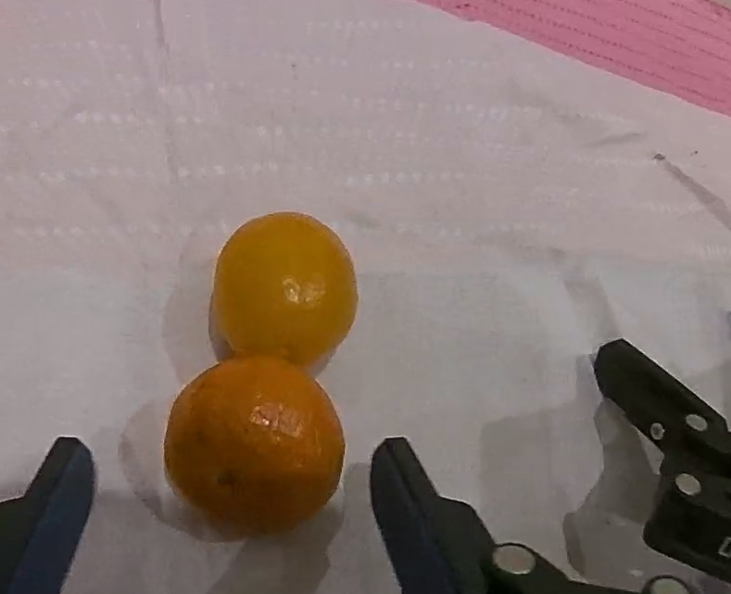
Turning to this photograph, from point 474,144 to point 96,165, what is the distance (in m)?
0.13

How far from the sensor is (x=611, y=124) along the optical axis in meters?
0.24

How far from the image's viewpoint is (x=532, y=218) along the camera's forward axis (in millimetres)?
196

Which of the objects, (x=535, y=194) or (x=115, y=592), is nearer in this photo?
(x=115, y=592)

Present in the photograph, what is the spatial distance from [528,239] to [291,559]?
0.419ft

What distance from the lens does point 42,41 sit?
0.555 ft

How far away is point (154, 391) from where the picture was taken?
0.13 m

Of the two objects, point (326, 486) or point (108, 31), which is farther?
point (108, 31)

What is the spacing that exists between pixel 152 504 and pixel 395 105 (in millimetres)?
156

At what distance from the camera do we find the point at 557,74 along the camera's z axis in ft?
0.81

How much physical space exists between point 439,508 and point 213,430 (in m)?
0.04

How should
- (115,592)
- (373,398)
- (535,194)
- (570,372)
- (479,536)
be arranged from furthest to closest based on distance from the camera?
1. (535,194)
2. (570,372)
3. (373,398)
4. (115,592)
5. (479,536)

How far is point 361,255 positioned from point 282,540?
83 mm

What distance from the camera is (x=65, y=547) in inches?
3.28

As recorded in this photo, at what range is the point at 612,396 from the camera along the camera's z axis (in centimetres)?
16.8

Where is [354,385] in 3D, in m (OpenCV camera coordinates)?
(-0.003, 0.023, 0.148)

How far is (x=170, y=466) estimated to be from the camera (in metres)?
0.11

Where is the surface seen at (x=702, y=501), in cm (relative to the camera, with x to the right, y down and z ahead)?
(8.0, 4.4, 10.8)

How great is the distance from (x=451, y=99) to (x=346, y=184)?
0.07 m

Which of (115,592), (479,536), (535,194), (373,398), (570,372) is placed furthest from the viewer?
(535,194)

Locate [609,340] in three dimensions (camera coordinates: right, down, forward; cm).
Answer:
(8.4, 1.4, 18.2)

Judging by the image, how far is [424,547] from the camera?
0.276 feet

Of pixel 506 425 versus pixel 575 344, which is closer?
pixel 506 425
